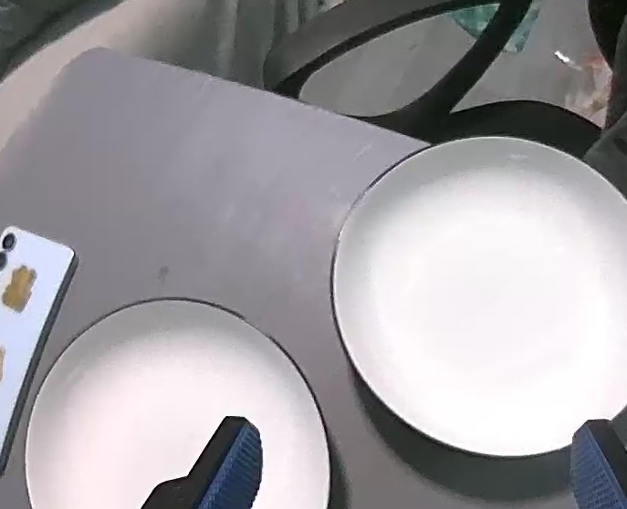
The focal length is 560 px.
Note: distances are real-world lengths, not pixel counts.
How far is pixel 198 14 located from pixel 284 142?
60.9 centimetres

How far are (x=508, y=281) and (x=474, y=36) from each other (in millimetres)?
1075

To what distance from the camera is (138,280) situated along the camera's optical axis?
324 millimetres

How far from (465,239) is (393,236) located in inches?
1.51

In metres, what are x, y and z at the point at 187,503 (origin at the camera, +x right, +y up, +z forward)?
(-0.022, -0.040, 0.086)

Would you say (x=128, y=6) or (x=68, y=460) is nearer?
(x=68, y=460)

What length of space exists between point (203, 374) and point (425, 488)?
12.6 cm

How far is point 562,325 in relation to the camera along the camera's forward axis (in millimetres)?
263

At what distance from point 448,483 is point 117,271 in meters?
0.22

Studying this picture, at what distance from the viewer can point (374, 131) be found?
33.9 centimetres

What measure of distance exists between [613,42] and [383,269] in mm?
375

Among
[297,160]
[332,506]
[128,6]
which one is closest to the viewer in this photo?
[332,506]

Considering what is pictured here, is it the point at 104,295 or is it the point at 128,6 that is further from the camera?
the point at 128,6

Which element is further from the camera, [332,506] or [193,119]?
[193,119]

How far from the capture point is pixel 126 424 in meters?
0.28

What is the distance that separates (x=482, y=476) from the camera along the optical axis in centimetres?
25.5

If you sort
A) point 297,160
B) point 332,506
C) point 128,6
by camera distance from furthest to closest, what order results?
point 128,6 → point 297,160 → point 332,506

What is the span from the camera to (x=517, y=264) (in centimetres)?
27.9

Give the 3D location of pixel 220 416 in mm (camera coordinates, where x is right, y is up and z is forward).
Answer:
(-50, -81, 278)

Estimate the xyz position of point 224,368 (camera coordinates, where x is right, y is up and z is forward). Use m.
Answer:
(-0.046, -0.057, 0.280)

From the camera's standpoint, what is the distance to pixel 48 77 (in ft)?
2.40

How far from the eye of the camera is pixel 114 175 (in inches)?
13.97

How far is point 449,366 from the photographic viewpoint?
265 millimetres
